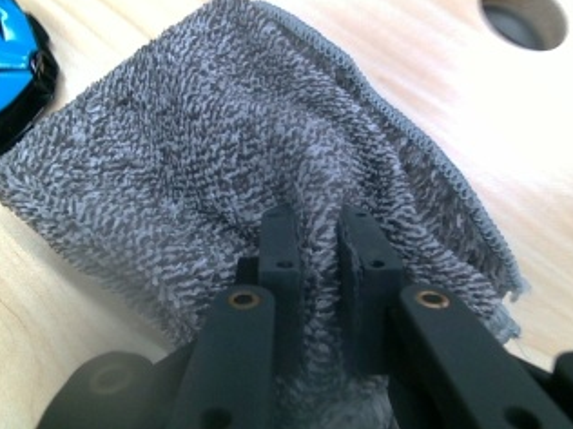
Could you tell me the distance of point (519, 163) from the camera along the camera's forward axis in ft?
0.571

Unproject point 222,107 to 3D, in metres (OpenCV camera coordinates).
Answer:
(-0.019, -0.031, 0.114)

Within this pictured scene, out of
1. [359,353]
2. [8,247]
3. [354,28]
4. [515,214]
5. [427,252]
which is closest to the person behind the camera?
[359,353]

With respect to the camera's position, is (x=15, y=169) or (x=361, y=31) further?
(x=361, y=31)

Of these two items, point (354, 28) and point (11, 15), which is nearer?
point (11, 15)

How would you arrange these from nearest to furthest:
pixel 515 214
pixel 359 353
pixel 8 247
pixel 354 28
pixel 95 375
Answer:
pixel 95 375, pixel 359 353, pixel 8 247, pixel 515 214, pixel 354 28

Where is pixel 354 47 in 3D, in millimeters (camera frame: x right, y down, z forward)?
(31, -77, 182)

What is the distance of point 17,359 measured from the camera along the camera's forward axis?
121 mm

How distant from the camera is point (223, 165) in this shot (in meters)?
0.108

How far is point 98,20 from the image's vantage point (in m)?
0.166

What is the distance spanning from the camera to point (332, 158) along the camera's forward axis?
108 millimetres

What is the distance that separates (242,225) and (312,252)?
2.0 cm

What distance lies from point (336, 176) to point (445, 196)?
0.040 metres

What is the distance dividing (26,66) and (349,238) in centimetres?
13.5

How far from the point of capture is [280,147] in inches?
4.31

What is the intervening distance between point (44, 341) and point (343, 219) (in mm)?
103

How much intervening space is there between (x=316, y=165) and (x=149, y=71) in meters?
0.058

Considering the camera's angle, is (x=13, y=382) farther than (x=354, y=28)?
No

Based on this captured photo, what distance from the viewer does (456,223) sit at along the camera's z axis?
0.122 meters

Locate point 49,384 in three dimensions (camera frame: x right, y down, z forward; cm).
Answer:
(-7.3, 5.3, 12.0)

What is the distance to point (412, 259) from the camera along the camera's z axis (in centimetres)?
10.0

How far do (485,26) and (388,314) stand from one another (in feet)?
0.611

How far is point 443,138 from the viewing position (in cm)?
17.3
